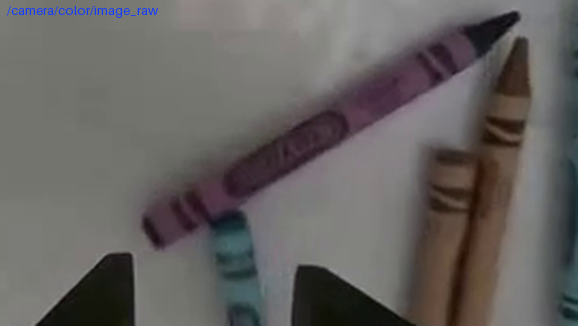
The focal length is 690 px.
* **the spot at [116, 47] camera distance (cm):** 14.2
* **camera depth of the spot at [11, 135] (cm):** 14.0
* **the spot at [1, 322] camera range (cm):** 14.9
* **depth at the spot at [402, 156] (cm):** 16.7
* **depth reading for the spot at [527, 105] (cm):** 16.9
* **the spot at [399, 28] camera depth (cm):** 15.9
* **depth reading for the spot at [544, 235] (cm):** 18.4
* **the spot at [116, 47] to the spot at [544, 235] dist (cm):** 11.5
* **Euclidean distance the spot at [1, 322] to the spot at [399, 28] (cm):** 11.2
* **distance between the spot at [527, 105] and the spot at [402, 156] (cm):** 3.0
